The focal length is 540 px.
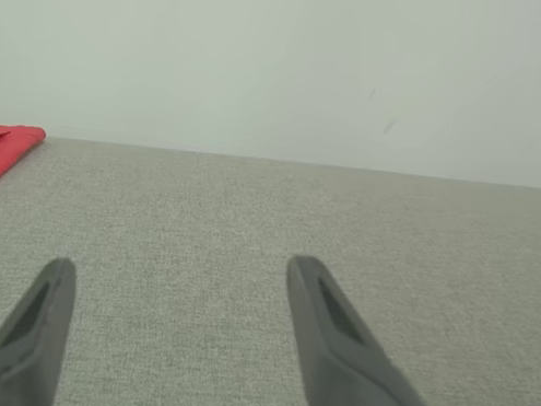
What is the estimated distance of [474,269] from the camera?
0.349 meters

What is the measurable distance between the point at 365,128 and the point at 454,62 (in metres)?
0.117

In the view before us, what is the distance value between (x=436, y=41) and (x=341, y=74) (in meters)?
0.108

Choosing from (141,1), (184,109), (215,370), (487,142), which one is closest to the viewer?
(215,370)

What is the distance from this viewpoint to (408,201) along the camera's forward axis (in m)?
0.431

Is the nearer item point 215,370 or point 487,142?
point 215,370

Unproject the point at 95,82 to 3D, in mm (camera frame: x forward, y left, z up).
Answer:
(593, 201, 139)

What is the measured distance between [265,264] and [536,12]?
50.9 centimetres

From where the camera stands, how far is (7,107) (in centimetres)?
58.7

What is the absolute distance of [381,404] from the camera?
77 millimetres

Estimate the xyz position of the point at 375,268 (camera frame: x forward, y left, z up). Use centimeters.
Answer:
(32.4, -6.0, -3.9)

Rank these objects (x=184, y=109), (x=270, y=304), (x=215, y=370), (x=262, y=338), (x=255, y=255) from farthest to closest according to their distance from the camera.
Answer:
(x=184, y=109) → (x=255, y=255) → (x=270, y=304) → (x=262, y=338) → (x=215, y=370)

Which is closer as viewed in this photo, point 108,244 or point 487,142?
point 108,244

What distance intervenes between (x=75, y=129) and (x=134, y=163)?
9.29 inches

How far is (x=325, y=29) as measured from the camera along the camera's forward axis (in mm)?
617

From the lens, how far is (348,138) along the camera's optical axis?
0.671m

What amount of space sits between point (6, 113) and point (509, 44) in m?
0.581

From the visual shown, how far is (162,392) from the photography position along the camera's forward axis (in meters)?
0.213

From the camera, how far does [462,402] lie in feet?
0.809

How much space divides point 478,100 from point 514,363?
1.521 feet

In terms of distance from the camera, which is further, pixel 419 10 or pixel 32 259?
pixel 419 10

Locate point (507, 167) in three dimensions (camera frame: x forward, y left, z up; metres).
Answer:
(0.721, -0.290, 0.041)

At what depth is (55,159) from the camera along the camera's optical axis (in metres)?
0.400
